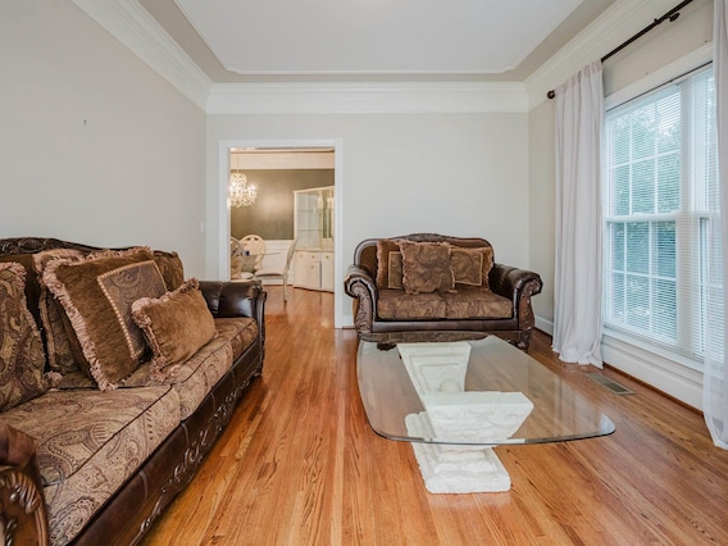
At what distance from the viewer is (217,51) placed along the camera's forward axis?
3630 mm

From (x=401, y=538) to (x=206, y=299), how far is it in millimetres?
1975

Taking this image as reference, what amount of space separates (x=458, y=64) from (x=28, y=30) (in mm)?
3245

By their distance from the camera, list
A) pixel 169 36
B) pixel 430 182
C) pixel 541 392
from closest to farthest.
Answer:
1. pixel 541 392
2. pixel 169 36
3. pixel 430 182

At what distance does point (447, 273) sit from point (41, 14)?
125 inches

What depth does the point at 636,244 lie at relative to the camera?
2997 mm

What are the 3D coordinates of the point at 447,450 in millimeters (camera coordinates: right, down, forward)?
(341, 721, 1671)

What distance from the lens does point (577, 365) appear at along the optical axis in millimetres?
3222

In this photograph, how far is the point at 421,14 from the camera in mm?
3012

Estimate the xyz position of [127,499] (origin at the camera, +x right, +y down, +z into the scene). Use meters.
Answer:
(-0.65, 0.62, 1.14)

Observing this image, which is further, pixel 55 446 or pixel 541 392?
pixel 541 392

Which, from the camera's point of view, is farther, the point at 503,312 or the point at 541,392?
the point at 503,312

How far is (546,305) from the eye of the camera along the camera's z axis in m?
4.19

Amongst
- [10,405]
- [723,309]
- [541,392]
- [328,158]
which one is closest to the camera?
[10,405]

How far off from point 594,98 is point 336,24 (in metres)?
2.05

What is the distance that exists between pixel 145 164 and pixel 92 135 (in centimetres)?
63

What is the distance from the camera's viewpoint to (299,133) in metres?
4.54

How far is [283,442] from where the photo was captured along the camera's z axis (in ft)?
6.62

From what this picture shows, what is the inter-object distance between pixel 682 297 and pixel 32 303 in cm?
342

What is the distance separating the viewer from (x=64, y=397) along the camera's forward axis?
142 cm

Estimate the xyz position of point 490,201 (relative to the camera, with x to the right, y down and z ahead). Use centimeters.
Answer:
(142, -80, 461)

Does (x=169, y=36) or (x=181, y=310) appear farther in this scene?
(x=169, y=36)

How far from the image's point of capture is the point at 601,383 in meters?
2.82
